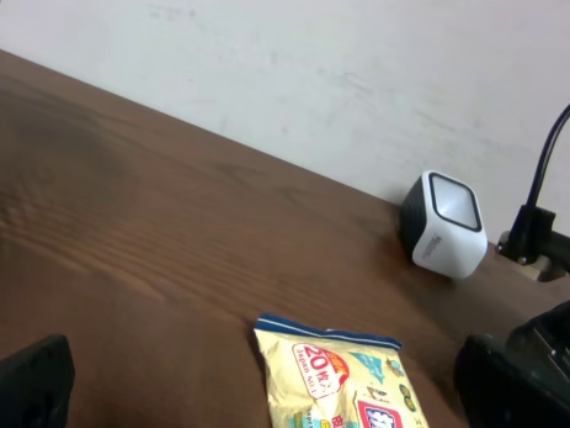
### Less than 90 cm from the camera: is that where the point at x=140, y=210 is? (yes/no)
Yes

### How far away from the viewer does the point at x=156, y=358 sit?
26.6 cm

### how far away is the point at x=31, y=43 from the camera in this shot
53.8 cm

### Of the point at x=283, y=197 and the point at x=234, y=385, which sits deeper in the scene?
The point at x=283, y=197

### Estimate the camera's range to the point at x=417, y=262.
51.2 cm

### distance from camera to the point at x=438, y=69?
55.4 cm

